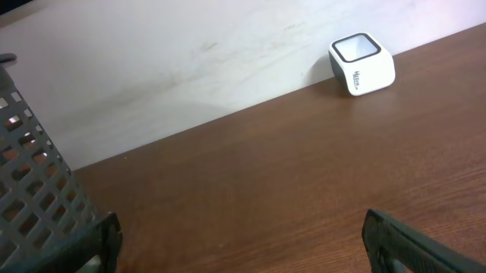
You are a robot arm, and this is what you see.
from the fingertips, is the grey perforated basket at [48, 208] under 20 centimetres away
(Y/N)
N
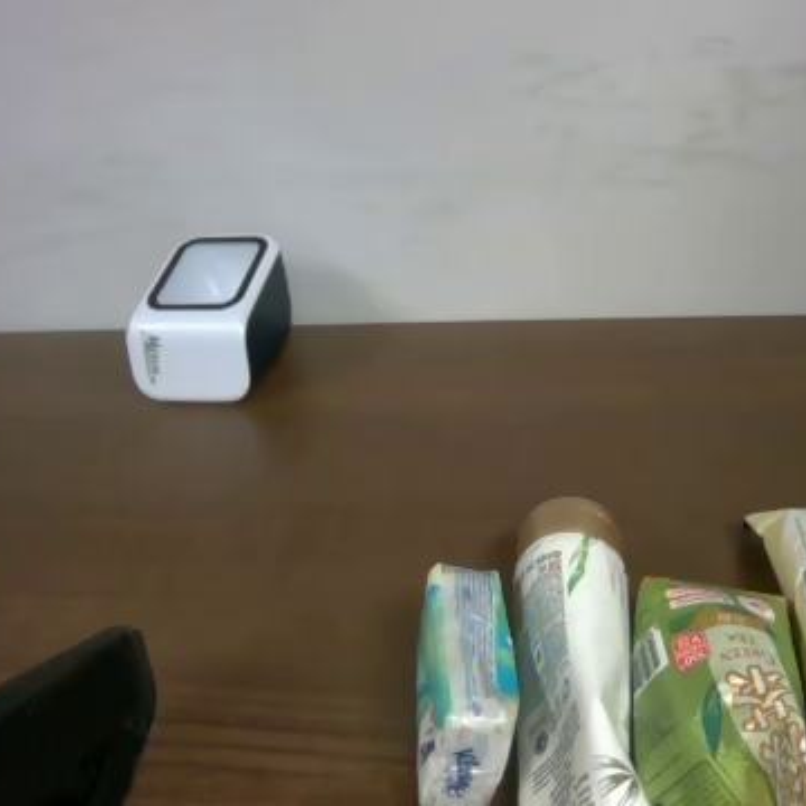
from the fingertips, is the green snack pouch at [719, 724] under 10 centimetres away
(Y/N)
N
